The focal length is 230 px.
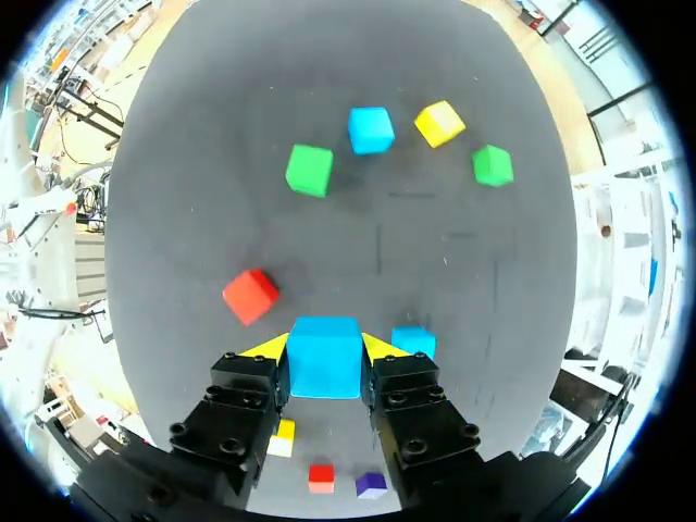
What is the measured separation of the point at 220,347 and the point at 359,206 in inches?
7.27

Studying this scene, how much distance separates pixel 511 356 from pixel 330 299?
237 mm

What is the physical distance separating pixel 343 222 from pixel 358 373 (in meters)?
0.129

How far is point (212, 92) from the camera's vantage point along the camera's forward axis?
0.184m

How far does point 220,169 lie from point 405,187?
17.1cm

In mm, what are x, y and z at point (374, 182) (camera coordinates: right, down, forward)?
(35, -62, 190)

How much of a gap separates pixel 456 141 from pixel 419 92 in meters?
0.067

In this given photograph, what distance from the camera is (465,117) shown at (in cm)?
19.1

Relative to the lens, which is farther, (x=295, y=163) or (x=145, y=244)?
(x=145, y=244)

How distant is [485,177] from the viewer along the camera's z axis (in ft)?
0.593

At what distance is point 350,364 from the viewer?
8.6 centimetres

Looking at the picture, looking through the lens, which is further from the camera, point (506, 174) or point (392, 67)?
point (392, 67)

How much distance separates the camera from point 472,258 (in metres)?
0.193

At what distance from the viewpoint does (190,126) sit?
0.605ft

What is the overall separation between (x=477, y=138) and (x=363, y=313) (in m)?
0.221

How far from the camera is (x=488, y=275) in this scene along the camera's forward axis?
19.4cm

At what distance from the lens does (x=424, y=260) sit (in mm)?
192

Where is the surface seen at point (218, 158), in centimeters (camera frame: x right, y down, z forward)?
(-11.0, -9.1, 18.6)

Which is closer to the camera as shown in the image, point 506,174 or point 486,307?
point 506,174

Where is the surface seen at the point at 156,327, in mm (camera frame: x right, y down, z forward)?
(-195, 82, 187)

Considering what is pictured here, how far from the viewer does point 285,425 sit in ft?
0.602
